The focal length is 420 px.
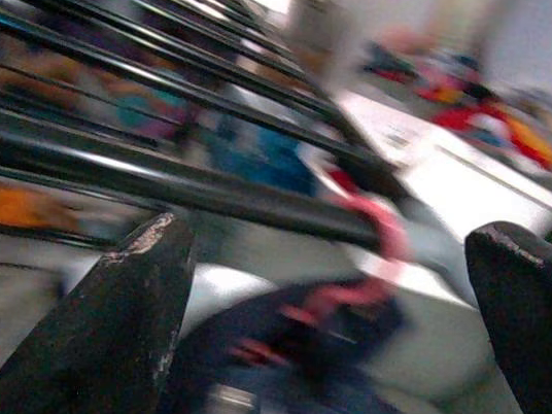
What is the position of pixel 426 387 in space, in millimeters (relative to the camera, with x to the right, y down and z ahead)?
(285, 341, 770)

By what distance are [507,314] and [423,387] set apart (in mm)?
792

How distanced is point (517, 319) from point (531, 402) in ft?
0.048

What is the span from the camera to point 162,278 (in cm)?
7.7

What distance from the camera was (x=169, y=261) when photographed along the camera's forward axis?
0.081m

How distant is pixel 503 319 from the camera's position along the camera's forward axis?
84 millimetres

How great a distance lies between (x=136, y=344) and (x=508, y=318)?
0.071 metres

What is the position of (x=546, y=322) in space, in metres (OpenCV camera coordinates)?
(0.047, 0.020, 0.070)

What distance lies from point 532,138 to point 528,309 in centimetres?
112.8

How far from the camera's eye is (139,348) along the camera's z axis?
0.230 ft

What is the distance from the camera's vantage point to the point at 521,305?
77mm

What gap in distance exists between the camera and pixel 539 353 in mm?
73

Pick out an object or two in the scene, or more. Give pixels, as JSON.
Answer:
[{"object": "pink hanger", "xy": [386, 239]}]

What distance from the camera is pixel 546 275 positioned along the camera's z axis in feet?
0.230

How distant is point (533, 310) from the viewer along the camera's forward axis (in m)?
0.074
